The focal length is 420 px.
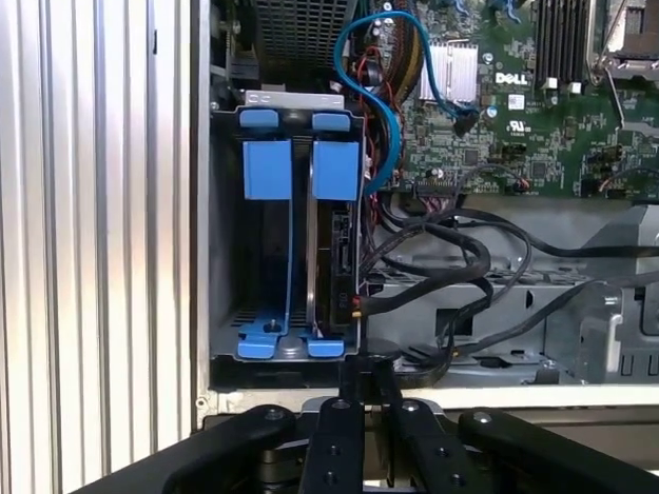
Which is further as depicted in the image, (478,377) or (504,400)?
(478,377)

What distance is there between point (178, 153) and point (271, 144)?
0.569 ft

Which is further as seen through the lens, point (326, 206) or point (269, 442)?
point (326, 206)

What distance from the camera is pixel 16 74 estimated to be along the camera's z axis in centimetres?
31.4

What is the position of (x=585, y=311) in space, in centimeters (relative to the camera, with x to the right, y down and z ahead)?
(14.1, 3.5, 22.8)

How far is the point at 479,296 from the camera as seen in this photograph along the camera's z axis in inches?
10.27

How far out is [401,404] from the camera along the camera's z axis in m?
0.109

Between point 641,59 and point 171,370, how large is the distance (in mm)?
462

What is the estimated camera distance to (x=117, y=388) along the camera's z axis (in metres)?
0.335

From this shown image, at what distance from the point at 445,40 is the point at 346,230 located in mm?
216

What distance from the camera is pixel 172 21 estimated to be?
0.326 m

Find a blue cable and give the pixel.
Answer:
(379, 98)

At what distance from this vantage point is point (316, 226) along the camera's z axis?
0.647ft

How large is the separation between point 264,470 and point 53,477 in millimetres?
345

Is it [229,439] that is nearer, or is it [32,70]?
[229,439]

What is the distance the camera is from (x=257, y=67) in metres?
0.203

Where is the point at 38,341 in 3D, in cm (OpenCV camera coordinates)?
(-23.1, 7.5, 32.7)

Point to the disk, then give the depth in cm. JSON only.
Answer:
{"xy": [336, 267], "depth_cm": 19.8}

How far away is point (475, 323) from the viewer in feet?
0.858
